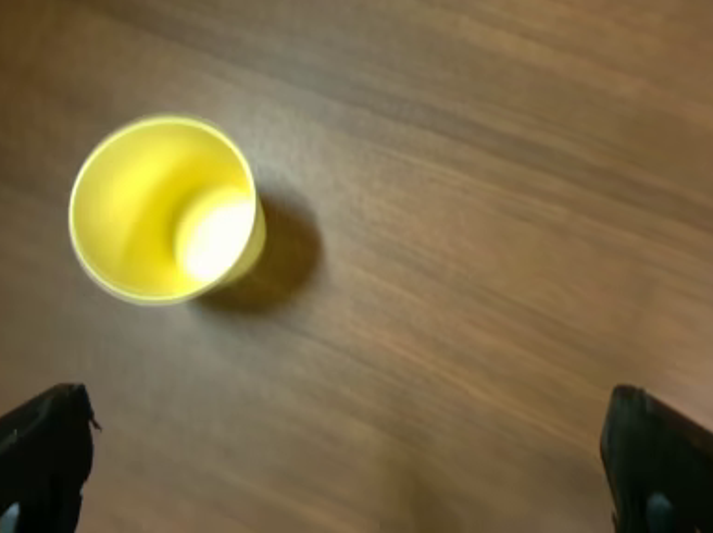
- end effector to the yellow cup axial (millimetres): 215
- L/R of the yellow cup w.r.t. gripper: left
